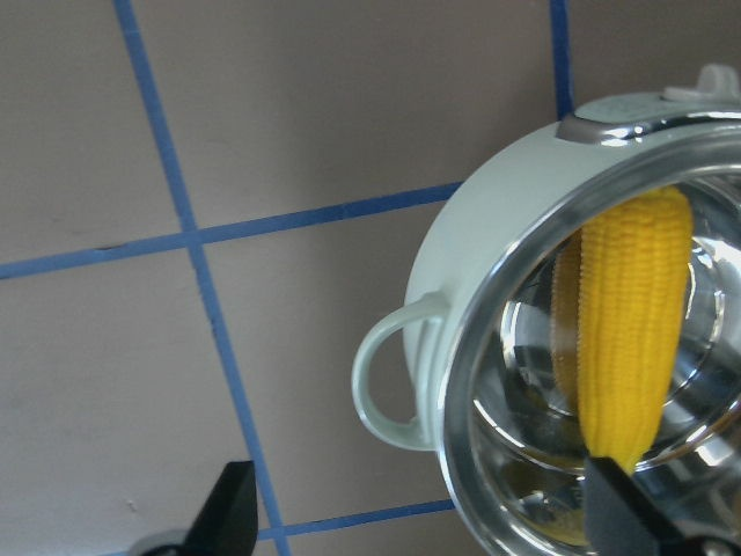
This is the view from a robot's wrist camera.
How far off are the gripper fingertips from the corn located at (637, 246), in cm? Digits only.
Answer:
15.8
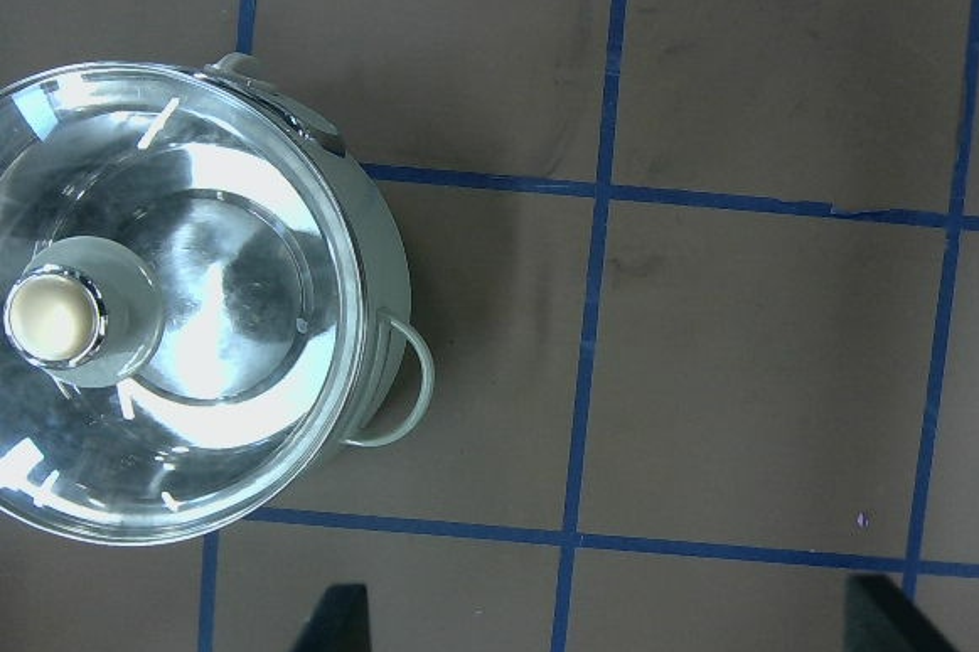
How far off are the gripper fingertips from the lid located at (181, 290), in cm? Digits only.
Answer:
35.8
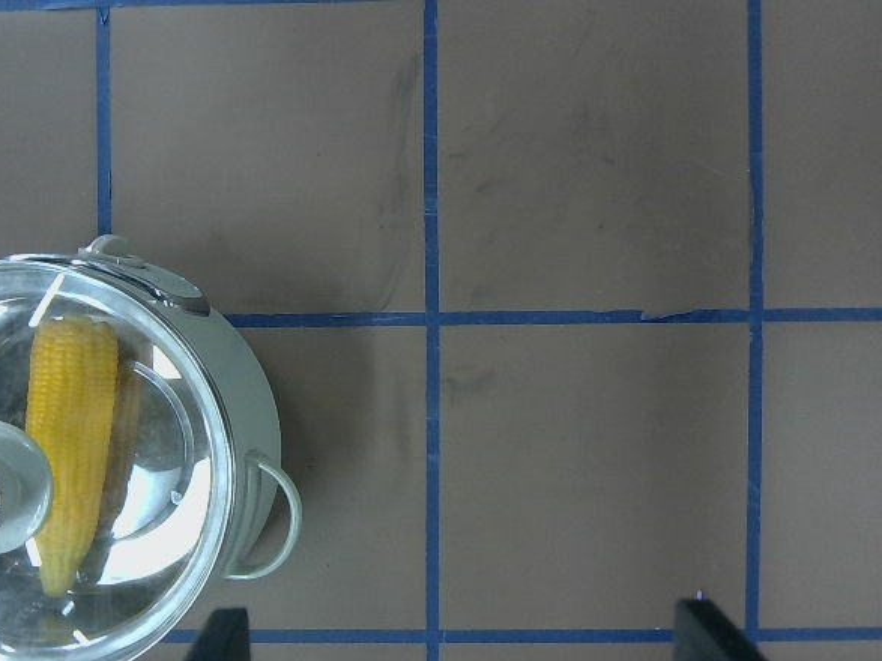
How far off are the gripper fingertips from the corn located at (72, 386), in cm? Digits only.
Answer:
33.3
